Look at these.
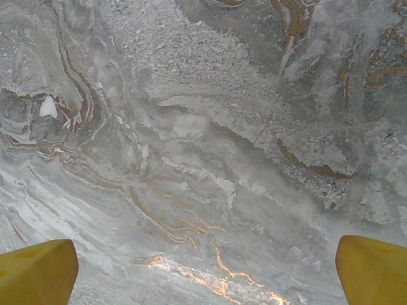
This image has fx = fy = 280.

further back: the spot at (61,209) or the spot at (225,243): spot at (61,209)
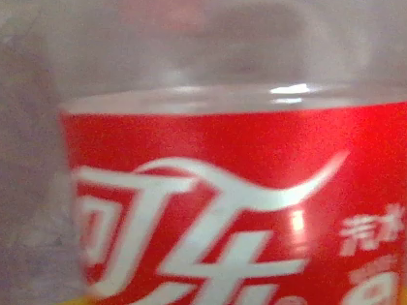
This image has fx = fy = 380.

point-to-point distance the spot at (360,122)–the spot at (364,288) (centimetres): 3
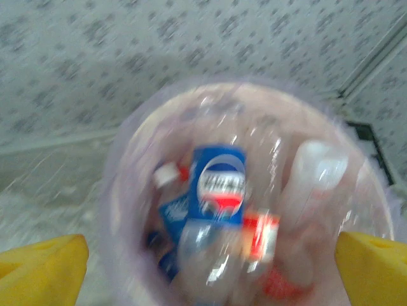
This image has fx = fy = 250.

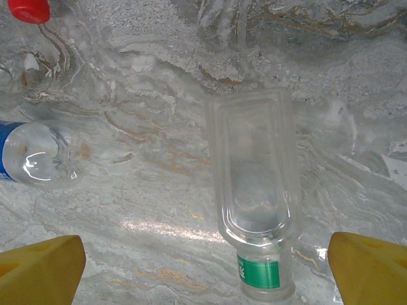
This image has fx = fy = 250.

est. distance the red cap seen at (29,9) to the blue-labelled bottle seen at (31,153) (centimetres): 12
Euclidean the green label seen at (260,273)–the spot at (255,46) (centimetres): 17
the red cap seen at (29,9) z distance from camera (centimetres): 21
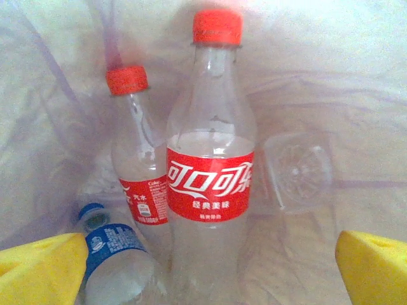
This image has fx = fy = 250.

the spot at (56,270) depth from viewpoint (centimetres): 8
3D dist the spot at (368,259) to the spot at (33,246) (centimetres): 10
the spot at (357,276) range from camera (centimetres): 8
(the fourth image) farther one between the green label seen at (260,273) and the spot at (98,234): spot at (98,234)
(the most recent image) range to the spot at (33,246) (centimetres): 8
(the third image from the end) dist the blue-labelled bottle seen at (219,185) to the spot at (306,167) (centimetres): 11
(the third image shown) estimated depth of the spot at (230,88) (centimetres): 26
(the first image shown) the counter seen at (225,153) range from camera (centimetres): 16
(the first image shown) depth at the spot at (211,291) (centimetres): 17
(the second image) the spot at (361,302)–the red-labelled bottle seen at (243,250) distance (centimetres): 2
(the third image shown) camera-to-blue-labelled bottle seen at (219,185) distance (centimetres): 24
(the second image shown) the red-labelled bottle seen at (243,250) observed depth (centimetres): 5
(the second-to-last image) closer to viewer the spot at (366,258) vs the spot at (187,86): spot at (366,258)
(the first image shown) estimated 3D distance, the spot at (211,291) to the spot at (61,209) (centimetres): 13
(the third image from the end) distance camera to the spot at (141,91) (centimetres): 53
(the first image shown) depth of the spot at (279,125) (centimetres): 15
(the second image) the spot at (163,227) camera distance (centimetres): 5
